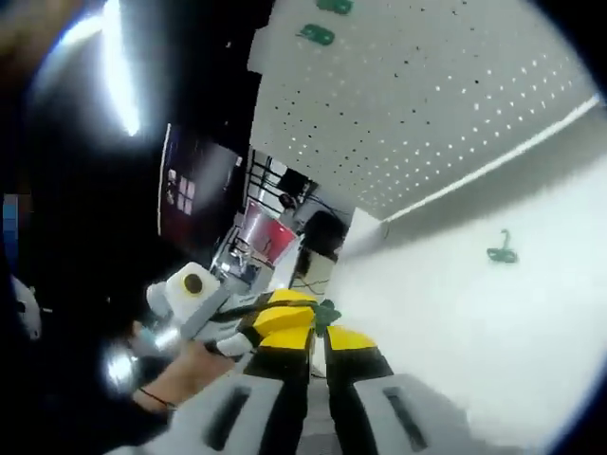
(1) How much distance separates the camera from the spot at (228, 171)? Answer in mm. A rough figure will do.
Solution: The spot at (228, 171) is at a depth of 590 mm.
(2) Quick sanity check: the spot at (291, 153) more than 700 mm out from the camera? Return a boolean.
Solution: False
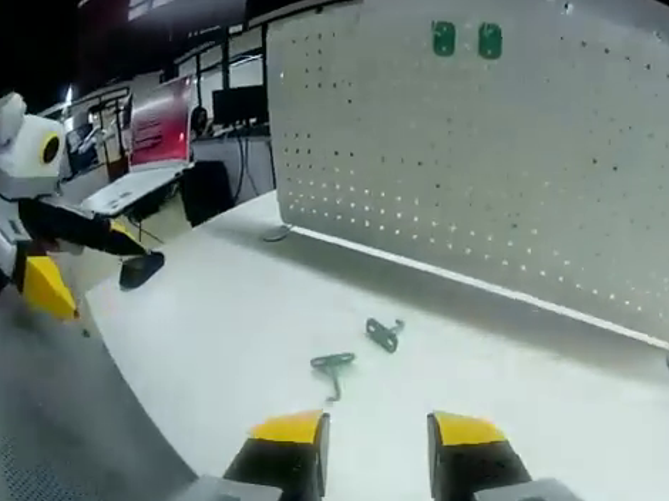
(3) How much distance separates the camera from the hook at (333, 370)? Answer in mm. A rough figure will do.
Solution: The hook at (333, 370) is at a depth of 274 mm.
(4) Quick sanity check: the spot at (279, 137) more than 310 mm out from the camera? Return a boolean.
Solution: True
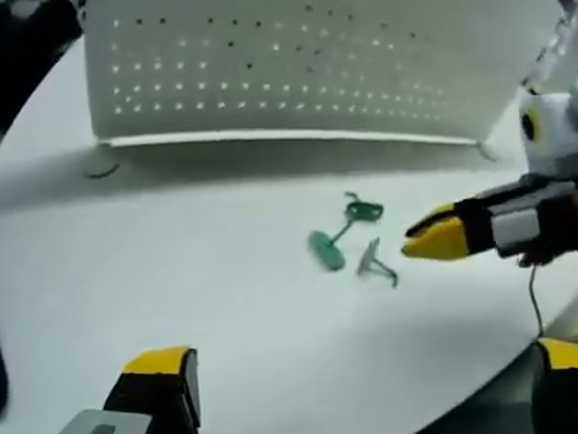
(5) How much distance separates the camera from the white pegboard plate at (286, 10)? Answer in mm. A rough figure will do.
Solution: The white pegboard plate at (286, 10) is at a depth of 276 mm.
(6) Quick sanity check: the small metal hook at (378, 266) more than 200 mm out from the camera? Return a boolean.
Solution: True
